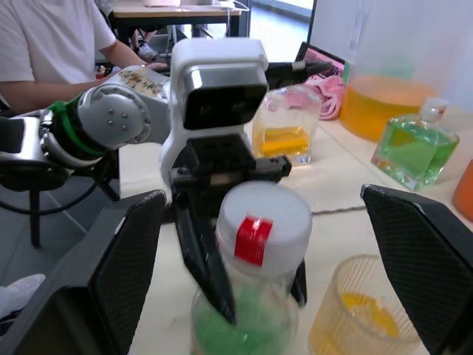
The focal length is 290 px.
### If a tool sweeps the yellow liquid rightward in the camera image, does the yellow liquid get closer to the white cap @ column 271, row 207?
No

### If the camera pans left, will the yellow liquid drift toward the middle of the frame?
No

